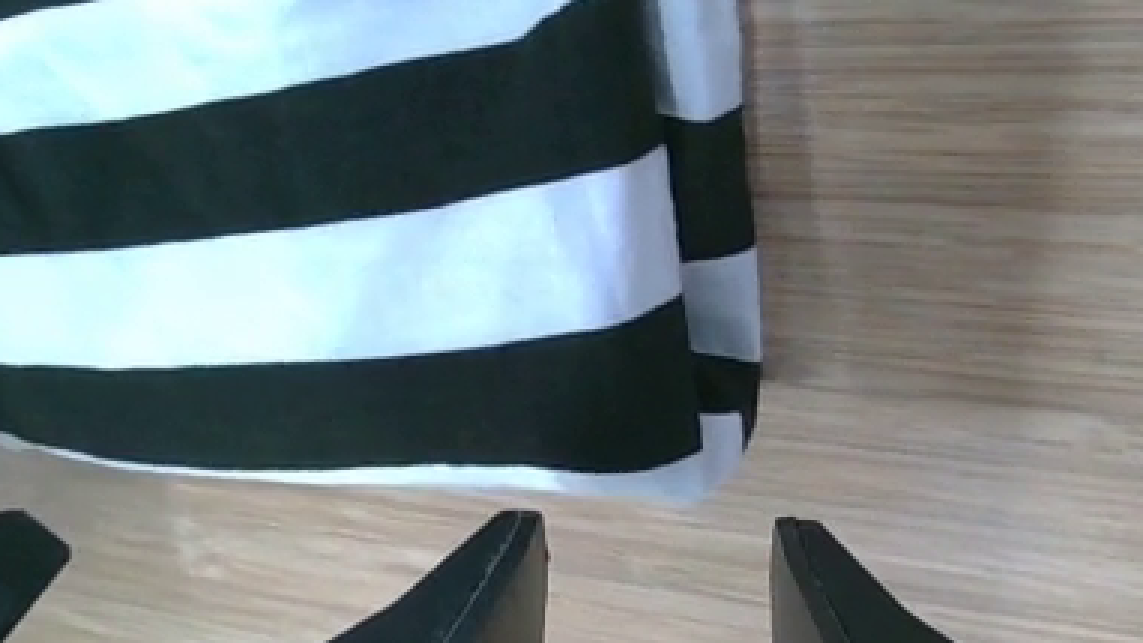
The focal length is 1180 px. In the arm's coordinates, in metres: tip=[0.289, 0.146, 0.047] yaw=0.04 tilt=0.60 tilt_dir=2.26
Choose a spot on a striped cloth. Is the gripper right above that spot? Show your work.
Striped cloth: pixel (279, 28)
Spot straight below the gripper: (682, 503)
Error right in the image ≈ -0.062 m
Error up in the image ≈ 0.059 m
Image right, in the arm's axes = (cos(yaw), sin(yaw)) = (cos(0.04), sin(0.04)) = (0.999, 0.040)
Image up, in the arm's axes = (-sin(yaw), cos(yaw)) = (-0.040, 0.999)
Move = error right * image right + error up * image up = -0.062 * (0.999, 0.040) + 0.059 * (-0.040, 0.999) = (-0.064, 0.056) m
Goal = tip + move = (0.289, 0.146) + (-0.064, 0.056) = (0.225, 0.202) m
Distance to move = sqrt((-0.064)^2 + 0.056^2) = 0.085 m
Lined up (within 0.02 m)? 0.085 >= 0.02, so no
